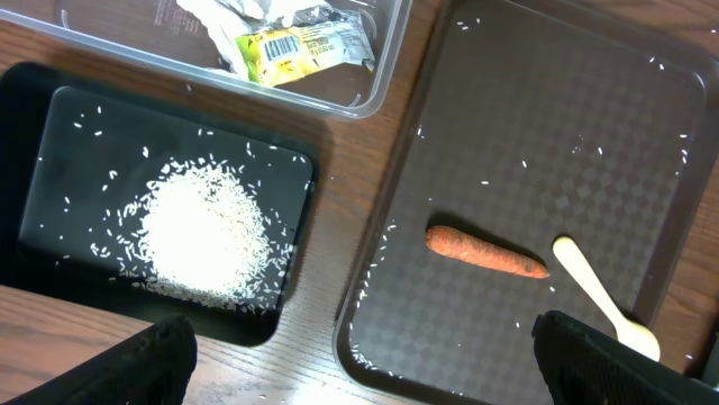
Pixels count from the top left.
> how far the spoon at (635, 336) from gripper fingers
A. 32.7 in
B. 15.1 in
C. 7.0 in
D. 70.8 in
B
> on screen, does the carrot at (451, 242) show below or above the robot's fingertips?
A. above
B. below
A
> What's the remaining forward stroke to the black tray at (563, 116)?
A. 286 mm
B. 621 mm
A
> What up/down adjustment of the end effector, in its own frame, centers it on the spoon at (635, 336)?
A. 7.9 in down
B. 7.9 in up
A
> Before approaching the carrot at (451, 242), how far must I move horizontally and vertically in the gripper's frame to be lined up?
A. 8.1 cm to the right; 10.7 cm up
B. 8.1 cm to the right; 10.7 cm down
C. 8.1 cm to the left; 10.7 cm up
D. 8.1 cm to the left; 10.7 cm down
B
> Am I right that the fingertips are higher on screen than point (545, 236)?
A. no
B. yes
A
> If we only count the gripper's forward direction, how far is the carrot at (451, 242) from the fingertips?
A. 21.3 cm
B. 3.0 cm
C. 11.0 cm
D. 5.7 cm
A
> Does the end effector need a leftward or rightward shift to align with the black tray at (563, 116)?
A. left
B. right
B
